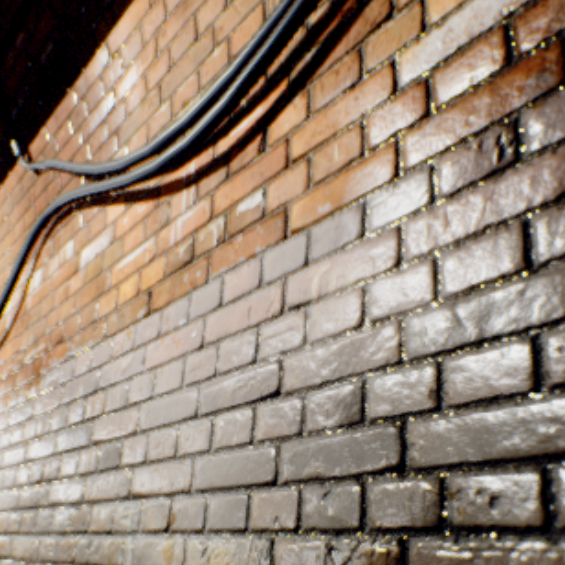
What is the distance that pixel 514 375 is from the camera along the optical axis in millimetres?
832

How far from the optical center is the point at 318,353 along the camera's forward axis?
116 cm

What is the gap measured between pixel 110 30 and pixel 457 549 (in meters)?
2.29

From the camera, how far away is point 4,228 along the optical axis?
3305mm

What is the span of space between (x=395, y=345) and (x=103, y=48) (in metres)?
1.98

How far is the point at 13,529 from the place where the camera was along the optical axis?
2.15 m

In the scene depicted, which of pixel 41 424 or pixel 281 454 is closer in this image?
pixel 281 454

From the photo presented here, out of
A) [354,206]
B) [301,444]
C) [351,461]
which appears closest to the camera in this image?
[351,461]

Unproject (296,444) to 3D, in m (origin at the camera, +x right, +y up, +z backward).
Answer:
(0.03, -0.32, -1.12)

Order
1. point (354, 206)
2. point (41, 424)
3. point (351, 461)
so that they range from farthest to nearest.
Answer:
point (41, 424)
point (354, 206)
point (351, 461)

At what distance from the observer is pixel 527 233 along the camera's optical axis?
0.90 m

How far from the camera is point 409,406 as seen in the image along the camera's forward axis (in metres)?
0.95

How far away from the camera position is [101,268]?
2.20 metres

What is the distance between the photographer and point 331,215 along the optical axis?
128cm

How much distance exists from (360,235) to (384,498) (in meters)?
0.51

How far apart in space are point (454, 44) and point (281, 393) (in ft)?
2.36

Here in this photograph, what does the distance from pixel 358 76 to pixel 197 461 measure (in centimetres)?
93

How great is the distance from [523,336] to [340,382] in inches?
14.0

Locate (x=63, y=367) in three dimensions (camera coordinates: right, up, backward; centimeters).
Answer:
(-85, -34, -224)

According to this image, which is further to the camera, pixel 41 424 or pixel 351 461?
pixel 41 424

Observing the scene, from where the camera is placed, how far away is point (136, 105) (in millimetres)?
2252

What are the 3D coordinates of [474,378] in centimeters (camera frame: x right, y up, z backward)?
(29, -15, -88)

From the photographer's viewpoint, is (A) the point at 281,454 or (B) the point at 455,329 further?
(A) the point at 281,454
